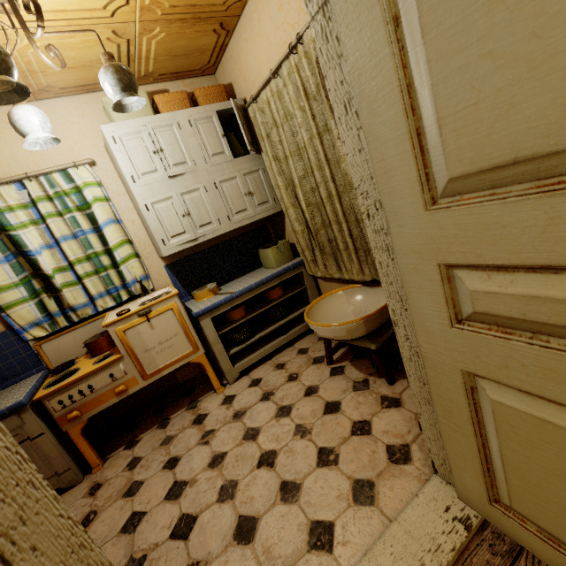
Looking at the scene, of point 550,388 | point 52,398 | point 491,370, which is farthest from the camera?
point 52,398

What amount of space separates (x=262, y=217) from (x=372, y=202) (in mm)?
2091

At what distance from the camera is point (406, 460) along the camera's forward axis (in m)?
1.48

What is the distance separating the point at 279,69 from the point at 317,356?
2.37m

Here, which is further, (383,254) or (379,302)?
(379,302)

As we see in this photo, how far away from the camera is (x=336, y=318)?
2.40 meters

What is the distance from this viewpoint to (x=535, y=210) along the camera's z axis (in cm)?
57

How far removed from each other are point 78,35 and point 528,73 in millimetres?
2649

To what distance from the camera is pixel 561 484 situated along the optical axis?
785mm

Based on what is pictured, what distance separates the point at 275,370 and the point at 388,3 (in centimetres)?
256

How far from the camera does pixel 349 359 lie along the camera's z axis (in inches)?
96.9

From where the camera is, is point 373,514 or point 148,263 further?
point 148,263

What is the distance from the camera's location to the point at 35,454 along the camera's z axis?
2.05m

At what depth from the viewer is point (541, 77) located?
48cm

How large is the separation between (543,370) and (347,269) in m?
1.78

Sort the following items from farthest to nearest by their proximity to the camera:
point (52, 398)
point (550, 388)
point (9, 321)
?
point (9, 321) → point (52, 398) → point (550, 388)

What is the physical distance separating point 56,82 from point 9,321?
1.99m

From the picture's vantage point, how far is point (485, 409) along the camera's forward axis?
0.91m

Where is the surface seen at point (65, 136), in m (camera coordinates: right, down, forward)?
(-1.92, -1.30, 2.51)

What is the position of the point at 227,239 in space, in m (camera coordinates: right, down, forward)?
(-0.64, -0.50, 3.26)

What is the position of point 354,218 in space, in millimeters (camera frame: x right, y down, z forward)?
(537, -484, 2135)

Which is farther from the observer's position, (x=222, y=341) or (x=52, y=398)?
(x=222, y=341)

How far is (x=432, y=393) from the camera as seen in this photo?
41.9 inches
